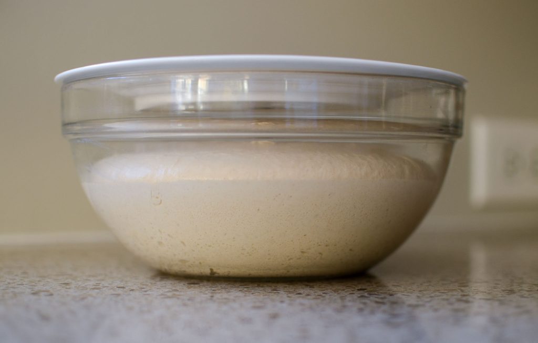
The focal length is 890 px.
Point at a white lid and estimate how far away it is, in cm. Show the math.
Location: (261, 64)
Endpoints: (61, 74), (464, 77)
Size in pixels = sqrt((464 - 61)^2 + (77 - 74)^2) = 403 px
True size ≈ 22.7 cm
Distance from the camera = focal length * true size / size in pixels = 890 * 22.7 / 403 = 50.1 cm
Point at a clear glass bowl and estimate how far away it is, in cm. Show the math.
Location: (260, 158)
Endpoints: (75, 155), (447, 162)
Size in pixels = sqrt((447 - 75)^2 + (162 - 155)^2) = 372 px
True size ≈ 21.5 cm
Distance from the camera = focal length * true size / size in pixels = 890 * 21.5 / 372 = 51.4 cm
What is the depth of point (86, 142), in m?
0.553
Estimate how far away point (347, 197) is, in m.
0.516
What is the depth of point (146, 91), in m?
0.514
